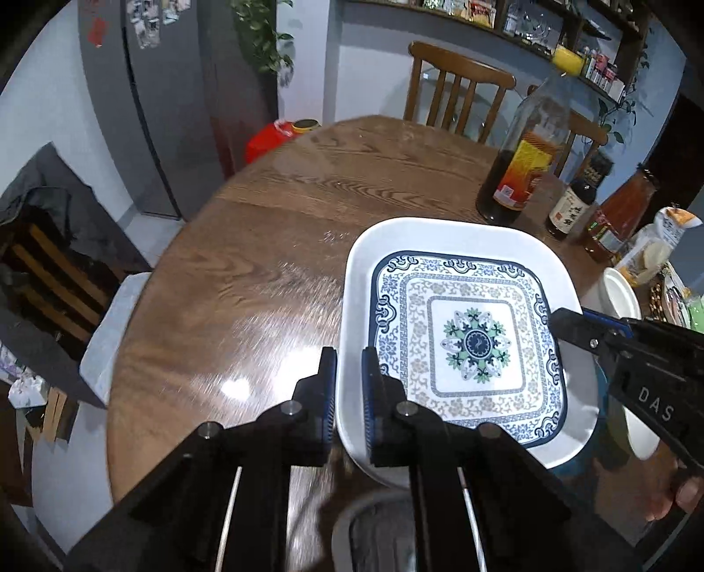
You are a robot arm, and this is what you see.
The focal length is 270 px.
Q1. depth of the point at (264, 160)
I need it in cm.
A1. 35.1 centimeters

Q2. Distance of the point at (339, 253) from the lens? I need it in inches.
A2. 10.6 inches

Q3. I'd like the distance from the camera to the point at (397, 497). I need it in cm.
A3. 15.4 centimeters

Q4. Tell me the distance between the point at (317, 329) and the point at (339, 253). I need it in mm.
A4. 84 millimeters

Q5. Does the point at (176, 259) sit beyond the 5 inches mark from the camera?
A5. Yes

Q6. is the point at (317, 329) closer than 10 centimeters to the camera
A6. No

